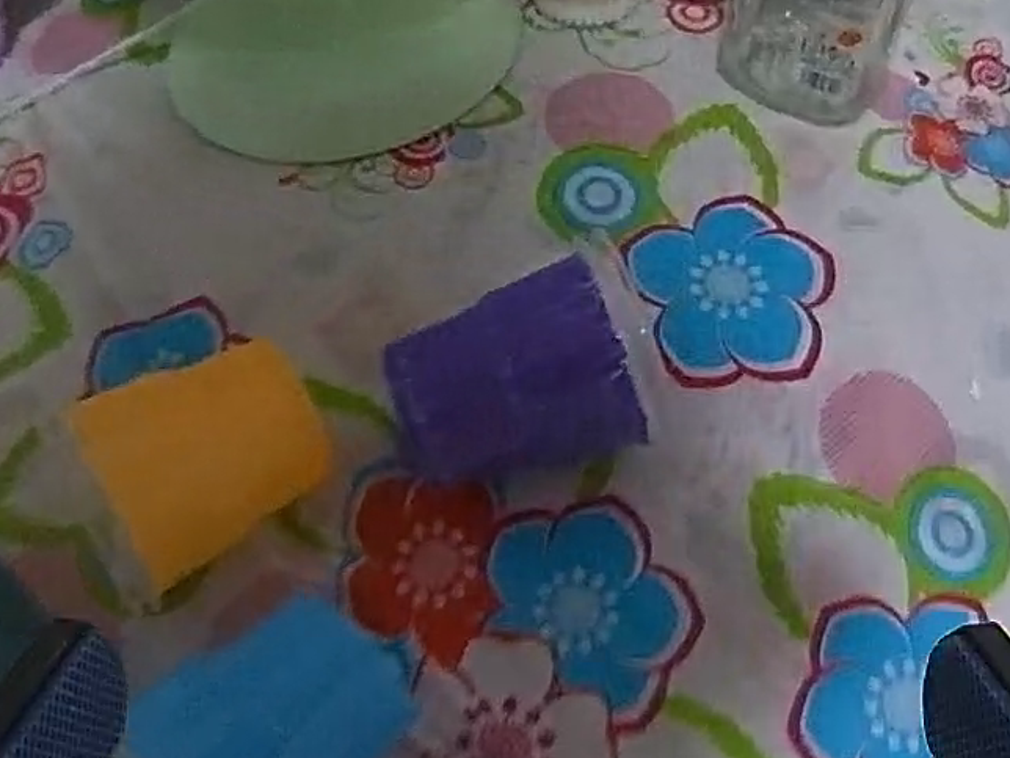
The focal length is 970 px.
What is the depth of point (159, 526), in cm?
26.8
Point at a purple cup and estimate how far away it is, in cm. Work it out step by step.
Pixel: (516, 371)
Edge pixels: (399, 439), (623, 342)
Span in the image = √((623 − 399)² + (439 − 342)²) = 244 px
Real span ≈ 7.4 cm
Depth = focal length × real span / span in the image = 970 × 7.4 / 244 = 29.4 cm
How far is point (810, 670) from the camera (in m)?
0.294
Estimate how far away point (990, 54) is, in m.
0.460
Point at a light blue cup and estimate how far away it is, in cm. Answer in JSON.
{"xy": [273, 735], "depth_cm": 23.2}
